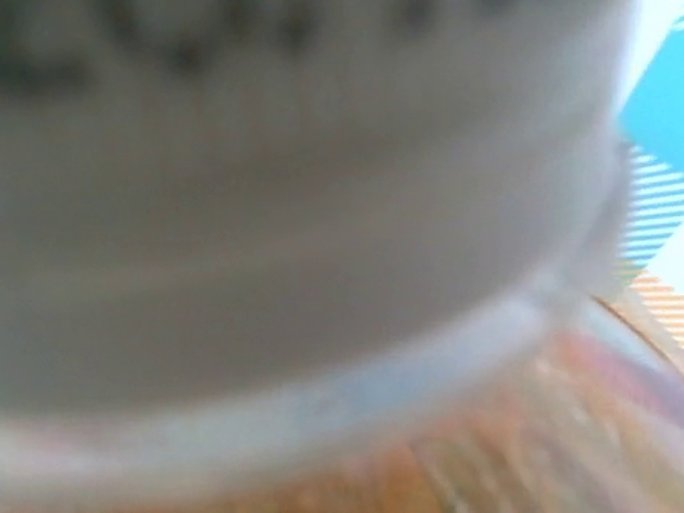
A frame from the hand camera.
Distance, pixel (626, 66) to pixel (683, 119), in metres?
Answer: About 0.057 m.
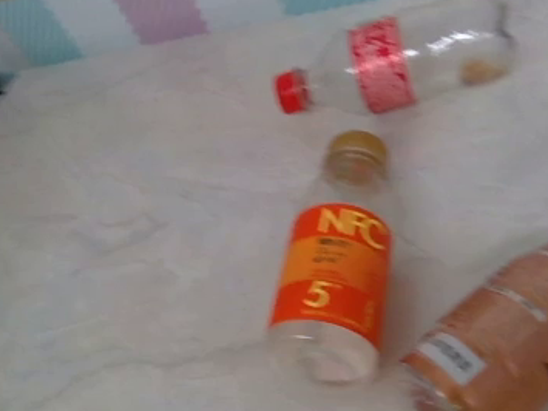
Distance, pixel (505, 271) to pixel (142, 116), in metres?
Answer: About 0.392 m.
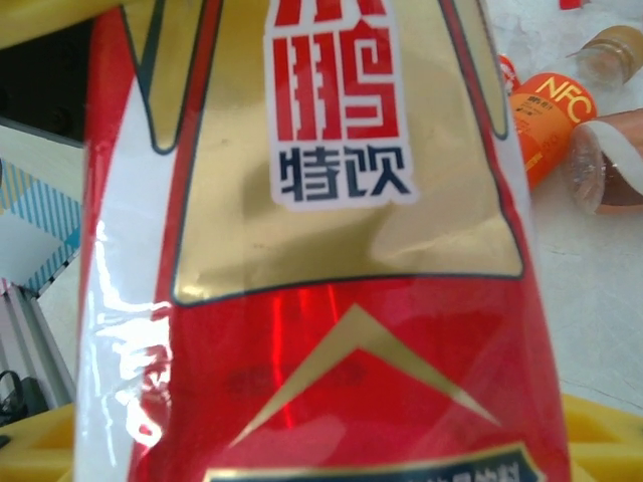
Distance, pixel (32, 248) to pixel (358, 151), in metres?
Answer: About 0.677 m.
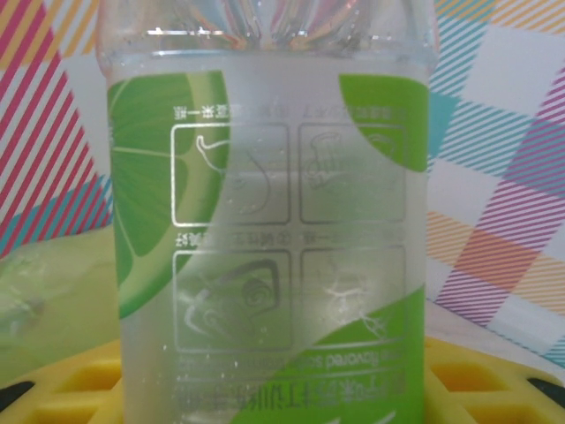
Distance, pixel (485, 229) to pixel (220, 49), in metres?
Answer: About 0.558 m.
